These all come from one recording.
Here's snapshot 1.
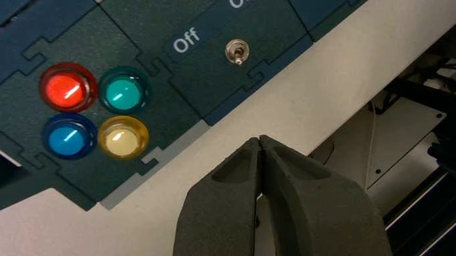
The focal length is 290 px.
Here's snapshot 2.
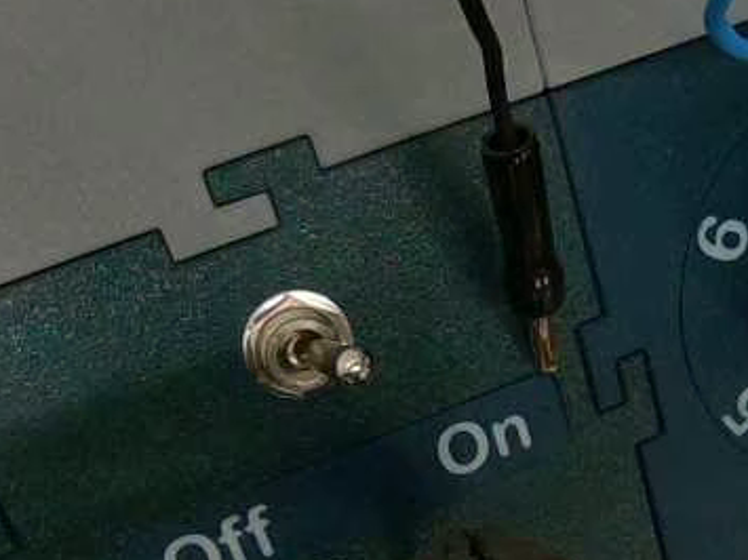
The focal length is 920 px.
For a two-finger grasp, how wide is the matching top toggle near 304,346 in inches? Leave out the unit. 0.7
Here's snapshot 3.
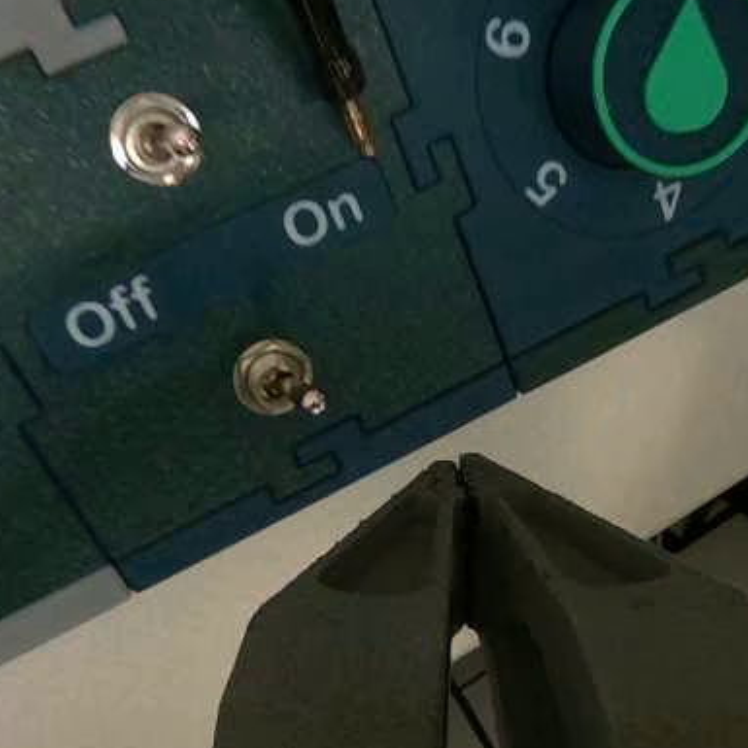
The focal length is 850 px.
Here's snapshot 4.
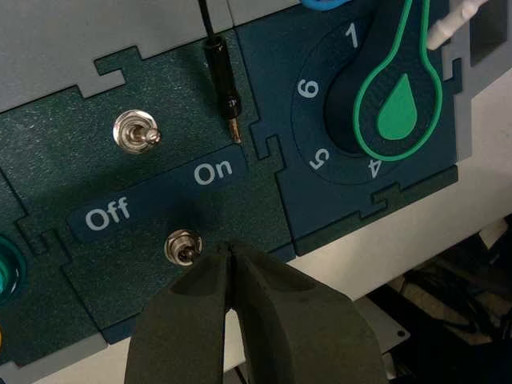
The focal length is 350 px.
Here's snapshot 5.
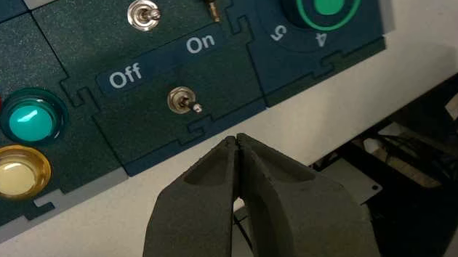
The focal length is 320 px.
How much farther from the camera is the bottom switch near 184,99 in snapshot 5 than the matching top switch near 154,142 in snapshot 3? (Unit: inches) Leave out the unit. 1.2
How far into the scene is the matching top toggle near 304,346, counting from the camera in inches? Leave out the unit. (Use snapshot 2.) 5.5
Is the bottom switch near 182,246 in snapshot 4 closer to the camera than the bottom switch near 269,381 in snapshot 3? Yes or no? yes
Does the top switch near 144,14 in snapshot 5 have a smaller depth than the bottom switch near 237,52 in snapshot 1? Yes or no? yes
